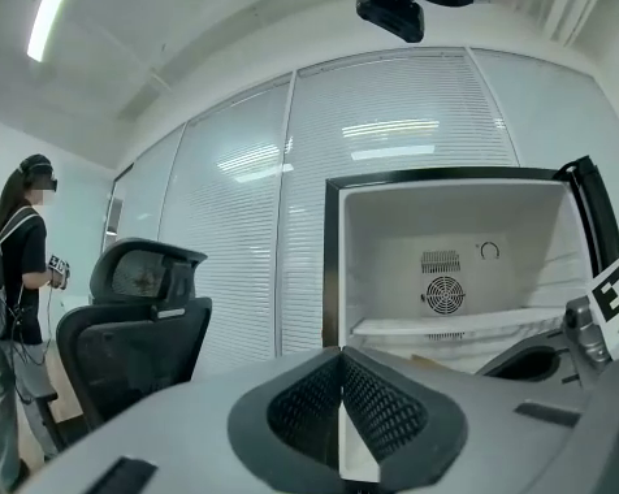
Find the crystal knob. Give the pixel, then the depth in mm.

No crystal knob in view, so I can't say.

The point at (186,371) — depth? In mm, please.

Roughly 576 millimetres from the viewpoint.

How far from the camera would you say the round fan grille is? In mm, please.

Roughly 358 millimetres from the viewpoint.

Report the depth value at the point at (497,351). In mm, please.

287 millimetres.

